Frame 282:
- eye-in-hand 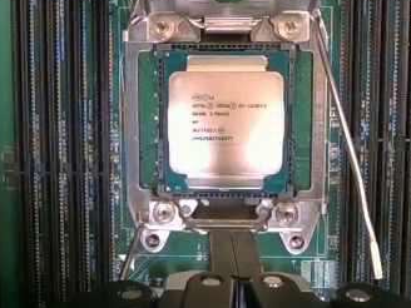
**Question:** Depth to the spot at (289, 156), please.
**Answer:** 18.4 cm.

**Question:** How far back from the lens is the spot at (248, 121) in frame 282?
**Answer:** 18.0 cm.

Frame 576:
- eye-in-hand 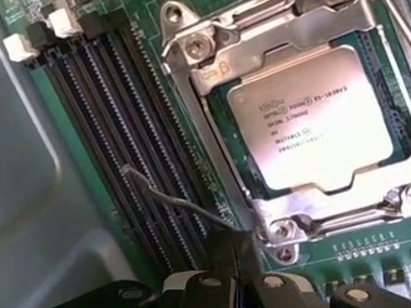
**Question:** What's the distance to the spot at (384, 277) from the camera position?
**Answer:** 17.4 cm.

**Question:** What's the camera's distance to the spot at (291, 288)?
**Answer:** 11.3 cm.

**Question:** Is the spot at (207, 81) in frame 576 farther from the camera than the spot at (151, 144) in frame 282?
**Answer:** No.

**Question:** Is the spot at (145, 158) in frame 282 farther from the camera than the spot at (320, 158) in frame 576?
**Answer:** Yes.

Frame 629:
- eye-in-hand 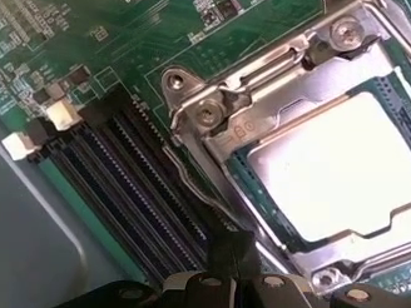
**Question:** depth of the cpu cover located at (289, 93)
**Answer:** 13.9 cm.

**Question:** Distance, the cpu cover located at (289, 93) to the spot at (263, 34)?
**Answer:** 1.9 cm.

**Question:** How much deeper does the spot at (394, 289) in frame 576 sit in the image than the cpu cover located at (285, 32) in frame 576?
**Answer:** 2.7 cm.

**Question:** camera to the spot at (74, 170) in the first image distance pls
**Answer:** 19.1 cm.

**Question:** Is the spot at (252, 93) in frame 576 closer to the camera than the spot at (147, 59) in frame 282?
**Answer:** Yes.

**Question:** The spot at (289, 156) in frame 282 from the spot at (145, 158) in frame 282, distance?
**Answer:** 5.4 cm.

